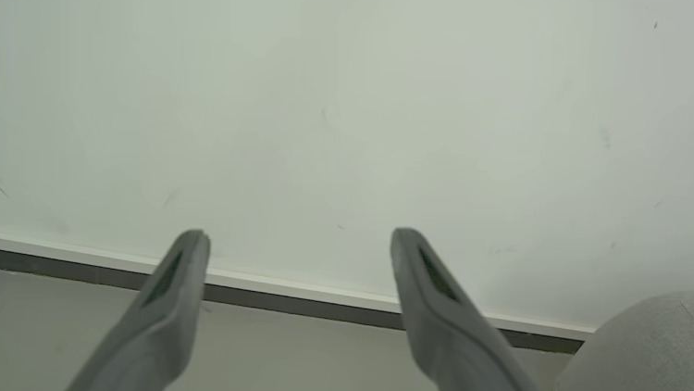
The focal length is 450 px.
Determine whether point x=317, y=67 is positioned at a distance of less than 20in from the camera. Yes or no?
no
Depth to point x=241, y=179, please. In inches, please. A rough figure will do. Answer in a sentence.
Seen from the camera, point x=241, y=179 lies at a depth of 26in.
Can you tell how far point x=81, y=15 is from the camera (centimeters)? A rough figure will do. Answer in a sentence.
Point x=81, y=15 has a depth from the camera of 53cm.
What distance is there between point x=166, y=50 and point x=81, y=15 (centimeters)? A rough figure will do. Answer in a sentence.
Taking depth into account, point x=166, y=50 and point x=81, y=15 are 11cm apart.
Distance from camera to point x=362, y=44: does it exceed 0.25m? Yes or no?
yes
